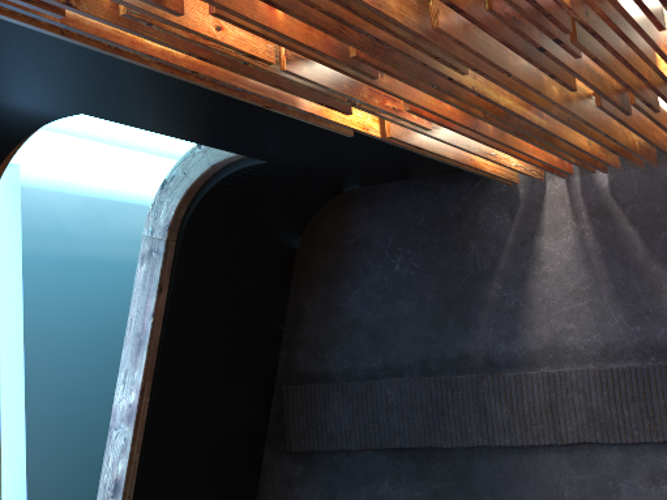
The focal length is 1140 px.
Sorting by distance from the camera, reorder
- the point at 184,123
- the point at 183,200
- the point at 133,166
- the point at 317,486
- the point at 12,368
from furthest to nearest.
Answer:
1. the point at 133,166
2. the point at 317,486
3. the point at 12,368
4. the point at 183,200
5. the point at 184,123

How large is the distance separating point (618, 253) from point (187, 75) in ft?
13.0

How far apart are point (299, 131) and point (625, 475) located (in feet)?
10.1

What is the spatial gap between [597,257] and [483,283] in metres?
0.75

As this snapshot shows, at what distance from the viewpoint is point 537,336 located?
752 centimetres

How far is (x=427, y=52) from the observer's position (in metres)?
4.08

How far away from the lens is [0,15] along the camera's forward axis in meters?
3.24

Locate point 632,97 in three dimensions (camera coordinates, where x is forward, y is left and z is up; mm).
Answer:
(5265, -1352, 697)

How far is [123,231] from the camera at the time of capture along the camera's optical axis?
333 inches

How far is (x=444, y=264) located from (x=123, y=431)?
2.40 meters

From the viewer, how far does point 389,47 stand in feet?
13.1

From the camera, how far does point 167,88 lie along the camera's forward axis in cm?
474

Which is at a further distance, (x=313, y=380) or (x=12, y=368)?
(x=313, y=380)

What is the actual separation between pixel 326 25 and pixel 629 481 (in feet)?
14.8

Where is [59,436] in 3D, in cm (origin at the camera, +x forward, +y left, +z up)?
(758, 179, -121)

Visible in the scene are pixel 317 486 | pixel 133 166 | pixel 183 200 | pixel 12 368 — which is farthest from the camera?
pixel 133 166

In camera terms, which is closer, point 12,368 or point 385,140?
point 385,140

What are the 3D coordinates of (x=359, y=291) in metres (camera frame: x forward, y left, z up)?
(8.07, -0.18, -0.28)

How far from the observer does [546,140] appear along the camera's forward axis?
600cm

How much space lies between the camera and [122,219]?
8447mm

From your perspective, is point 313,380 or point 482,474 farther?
point 313,380

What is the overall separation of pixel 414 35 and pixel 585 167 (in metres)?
3.42

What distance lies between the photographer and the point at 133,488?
22.7 ft
